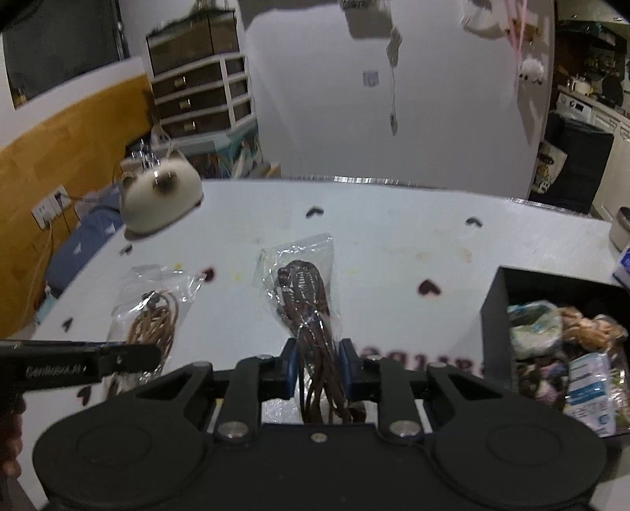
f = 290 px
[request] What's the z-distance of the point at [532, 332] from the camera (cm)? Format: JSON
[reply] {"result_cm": 21.9}
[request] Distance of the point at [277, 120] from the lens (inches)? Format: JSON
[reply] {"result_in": 42.4}
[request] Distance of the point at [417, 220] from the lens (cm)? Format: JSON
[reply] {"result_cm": 43.3}
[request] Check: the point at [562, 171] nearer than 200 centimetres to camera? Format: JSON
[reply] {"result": true}
